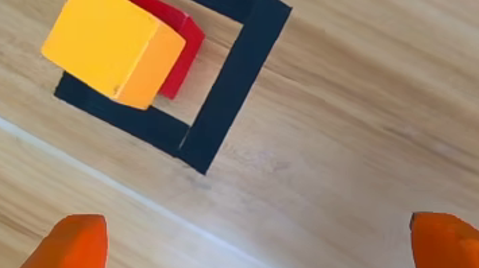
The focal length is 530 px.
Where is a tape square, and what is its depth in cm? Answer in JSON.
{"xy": [236, 85], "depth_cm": 29.1}
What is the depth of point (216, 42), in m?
0.292
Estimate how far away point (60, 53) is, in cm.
22.9
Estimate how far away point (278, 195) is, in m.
0.291
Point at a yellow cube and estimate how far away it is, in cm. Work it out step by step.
Location: (114, 45)
Opposite edges: (59, 13), (165, 77)
Apparent size = sqrt((165 - 59)^2 + (77 - 13)^2) = 124 px
Actual size: about 5.3 cm
Distance from the camera = focal length * actual size / apparent size = 530 * 5.3 / 124 = 22.7 cm
